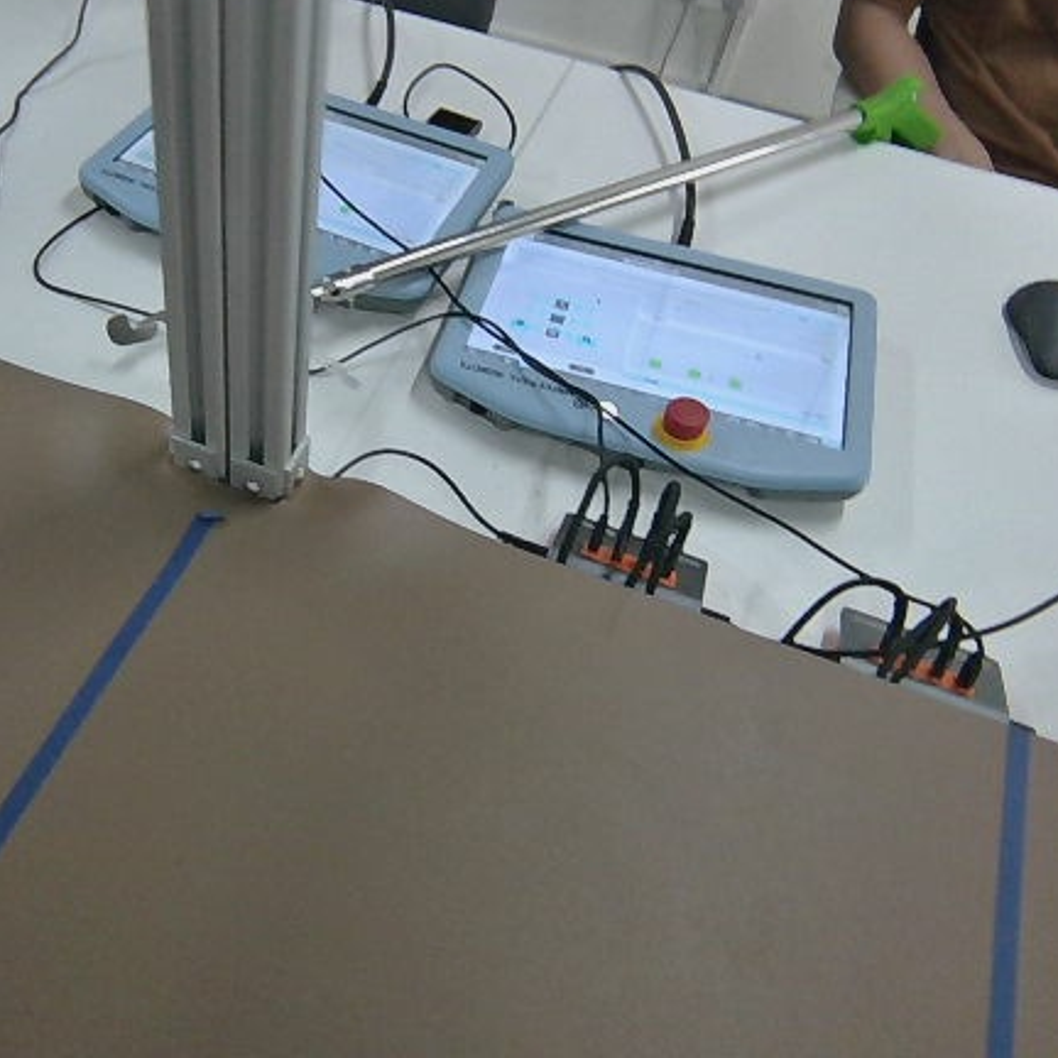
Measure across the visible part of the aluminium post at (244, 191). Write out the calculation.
Physical size ≈ 6.6 cm
Endpoints: (157, 191), (317, 191)
Apparent size = 317 − 157 = 160 px
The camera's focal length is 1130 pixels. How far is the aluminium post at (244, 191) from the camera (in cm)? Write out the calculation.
Distance from the camera = focal length × physical size ÷ apparent size = 1130 × 6.6 ÷ 160 = 46.6 cm
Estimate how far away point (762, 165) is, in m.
1.024
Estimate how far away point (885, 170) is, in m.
1.037
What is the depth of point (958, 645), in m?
0.662
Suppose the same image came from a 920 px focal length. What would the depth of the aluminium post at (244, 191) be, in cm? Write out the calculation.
Distance from the camera = focal length × physical size ÷ apparent size = 920 × 6.6 ÷ 160 = 38.0 cm
